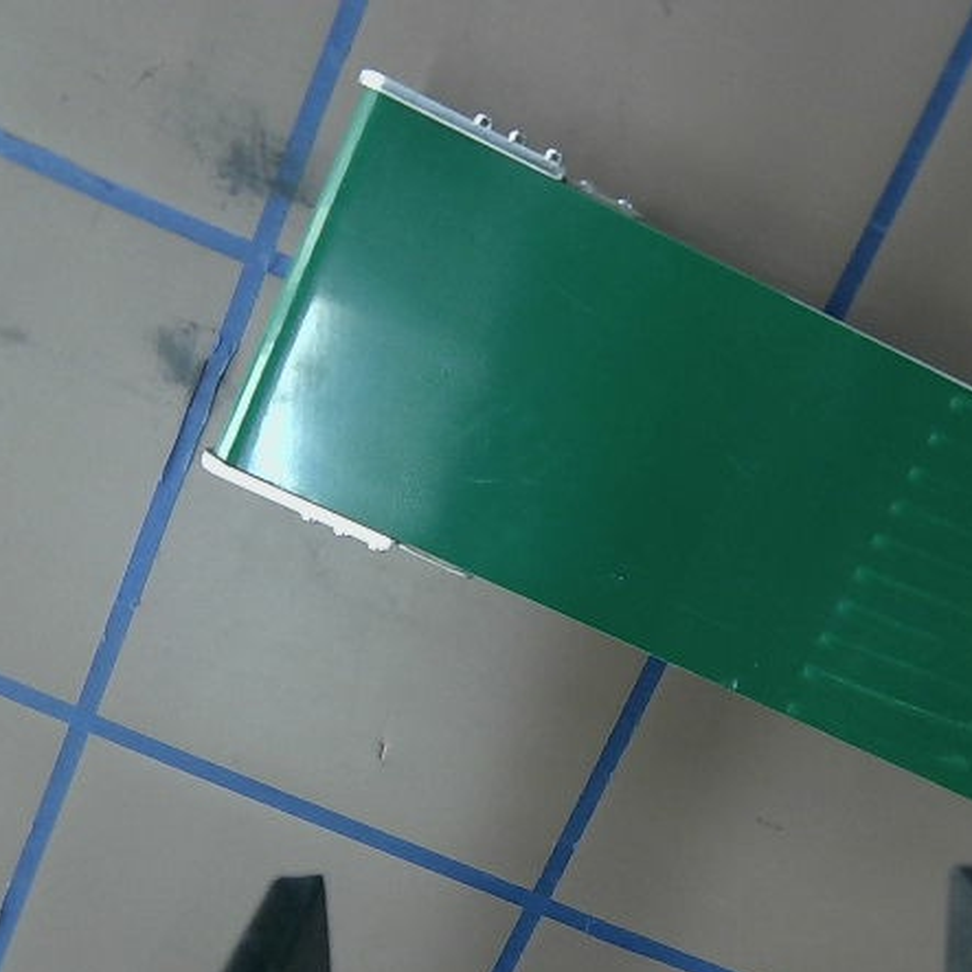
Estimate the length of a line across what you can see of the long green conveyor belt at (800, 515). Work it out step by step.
True span ≈ 14.7 cm
Opposite edges: (725, 684), (877, 343)
Apparent span = √((877 − 725)² + (684 − 343)²) = 373 px
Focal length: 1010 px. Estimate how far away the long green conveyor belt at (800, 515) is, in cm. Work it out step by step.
Depth = focal length × true span / apparent span = 1010 × 14.7 / 373 = 39.8 cm
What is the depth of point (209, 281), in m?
0.448
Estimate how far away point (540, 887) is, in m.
0.509
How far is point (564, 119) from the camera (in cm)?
43.4
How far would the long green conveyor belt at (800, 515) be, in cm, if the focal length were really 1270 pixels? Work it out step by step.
Depth = focal length × true span / apparent span = 1270 × 14.7 / 373 = 50.1 cm
